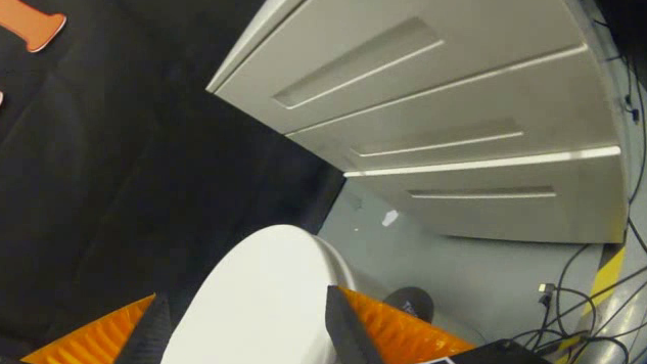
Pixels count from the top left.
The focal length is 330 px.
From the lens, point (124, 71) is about 75.2 centimetres away.
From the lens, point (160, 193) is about 83.7 centimetres away.
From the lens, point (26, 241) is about 62.6 centimetres away.
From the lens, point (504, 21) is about 12.5 centimetres away.
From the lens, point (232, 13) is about 91.5 centimetres away.
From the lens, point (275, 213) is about 103.9 centimetres away.
